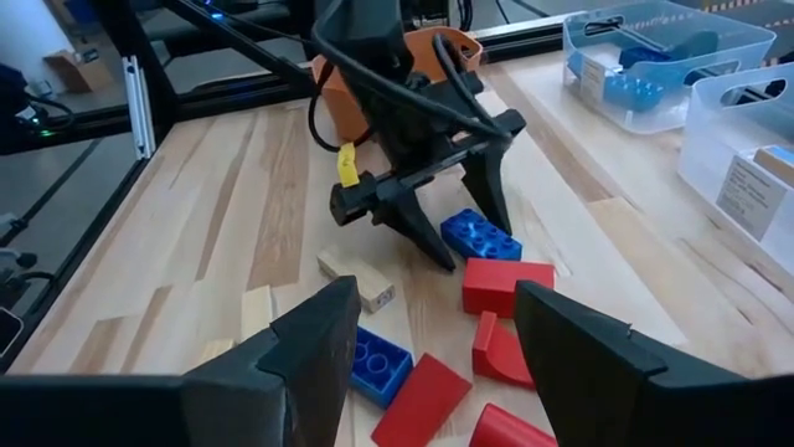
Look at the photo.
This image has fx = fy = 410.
1. Say whether the arm needs to shift left or right to align with the blue block @ <381, 361>. Use a full sentence.
The side of the gripper that the blue block @ <381, 361> is on is the left.
2. Is the smooth red rounded-end block @ <503, 430> positioned to the left or right of the gripper in this frame? Use a full sentence.
The smooth red rounded-end block @ <503, 430> is positioned to the gripper's right.
3. find the forward offset of the smooth red rounded-end block @ <503, 430> from the fingertips along the gripper's axis
Round it. Use a full sentence.
Along where the gripper points, the separation between its tips and the smooth red rounded-end block @ <503, 430> is 6 cm.
4. Along the line the hand is pointing, how far ahead of the fingertips does the blue block @ <381, 361> lie? Round it. Use a full sentence.
The forward offset of the blue block @ <381, 361> from the gripper's fingertips along the gripper's axis is 12 cm.
5. To point directly at the smooth red rounded-end block @ <503, 430>, which way does the arm need to shift in the wrist camera view, upward or downward? Use a full sentence.
To face the smooth red rounded-end block @ <503, 430> head-on, the arm should shift in its camera frame down.
